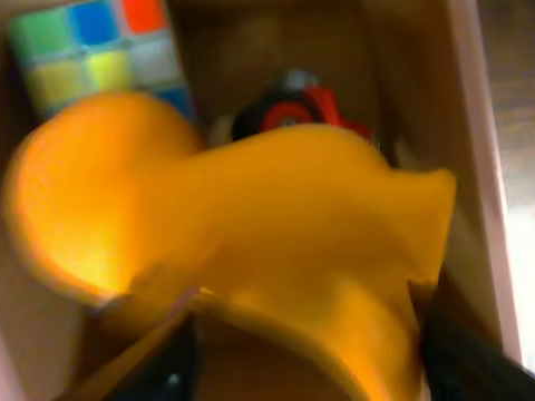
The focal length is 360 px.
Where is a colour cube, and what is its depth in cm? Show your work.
Pixel: (89, 50)
Edge pixels: (17, 60), (177, 60)
Span in pixels = 177 - 17 = 160 px
Physical span ≈ 6.3 cm
Depth = focal length * physical span / span in pixels = 360 * 6.3 / 160 = 14.2 cm
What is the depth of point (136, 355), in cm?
6.9
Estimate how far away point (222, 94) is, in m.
0.21
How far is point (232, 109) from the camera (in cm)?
20.9
